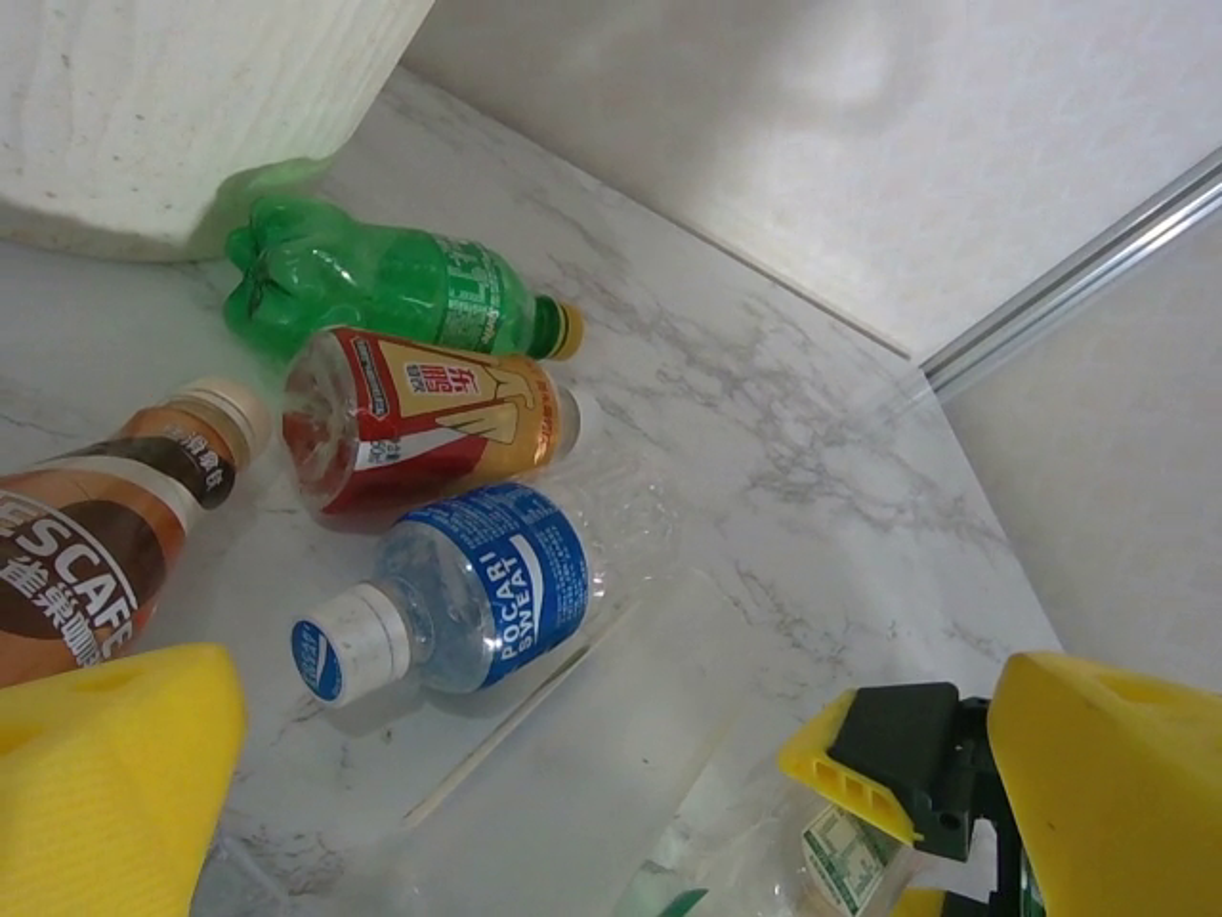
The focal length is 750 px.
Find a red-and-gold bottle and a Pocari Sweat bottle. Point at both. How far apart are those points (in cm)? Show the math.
Red-and-gold bottle: pixel (430, 423), depth ≈ 25.8 cm
Pocari Sweat bottle: pixel (468, 595), depth ≈ 22.5 cm
Gap in the image plane ≈ 5.7 cm
Depth gap = 25.8 − 22.5 = 3.3 cm
Straight-line distance = √(gap in the image plane² + depth gap²) = √(5.7² + 3.3²) = 6.6 cm
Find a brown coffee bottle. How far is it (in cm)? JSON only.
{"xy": [96, 553], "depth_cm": 17.1}
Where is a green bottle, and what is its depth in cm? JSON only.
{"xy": [380, 287], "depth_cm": 28.3}
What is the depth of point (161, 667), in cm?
8.4
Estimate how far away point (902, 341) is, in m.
0.824
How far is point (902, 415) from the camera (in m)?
0.715
